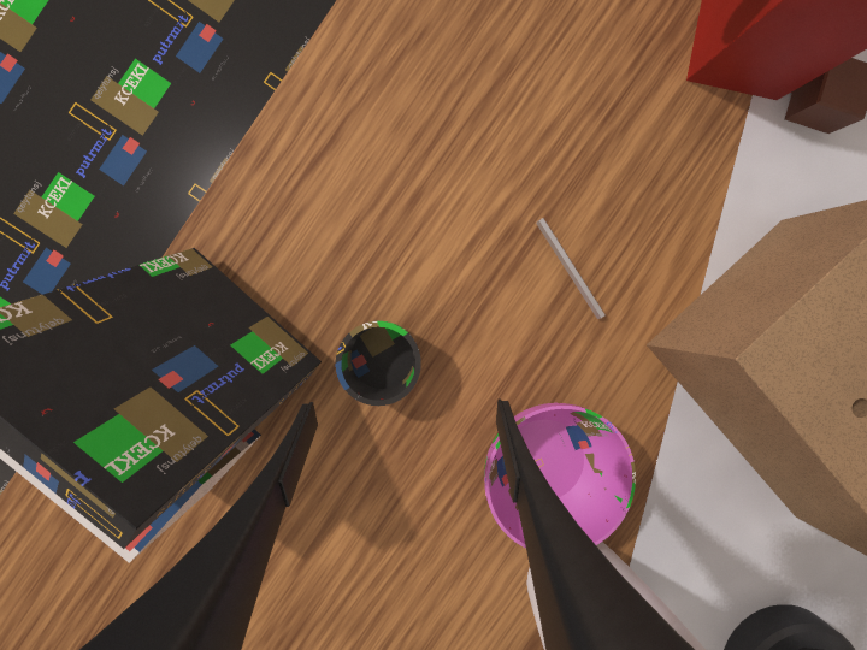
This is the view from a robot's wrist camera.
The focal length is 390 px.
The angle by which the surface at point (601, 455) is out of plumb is 37°.
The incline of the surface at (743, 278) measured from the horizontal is 90°.
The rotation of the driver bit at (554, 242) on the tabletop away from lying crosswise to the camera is 56°.
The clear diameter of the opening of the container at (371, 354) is 0.044m.
